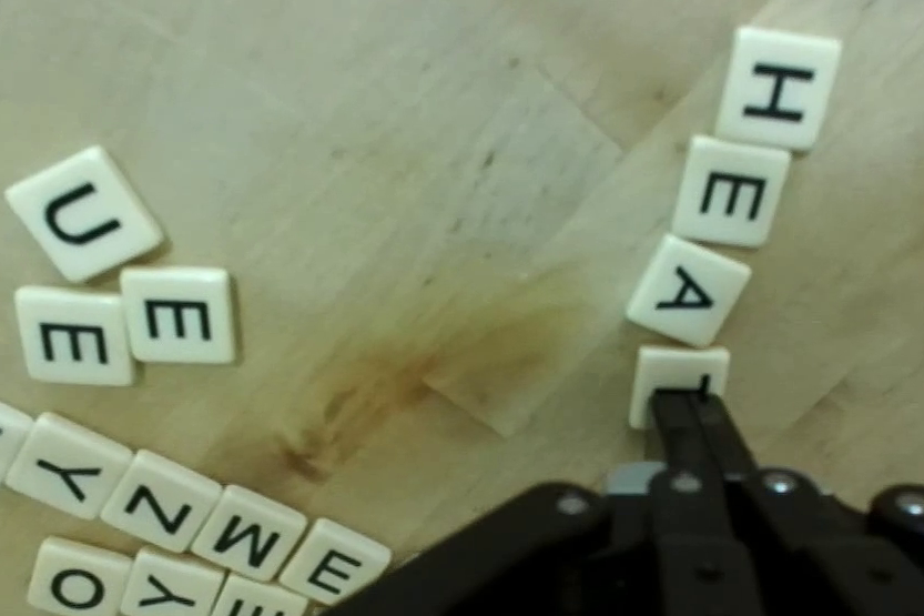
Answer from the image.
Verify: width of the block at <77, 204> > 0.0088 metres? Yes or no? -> yes
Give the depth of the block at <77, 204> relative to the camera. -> approx. 0.140 metres
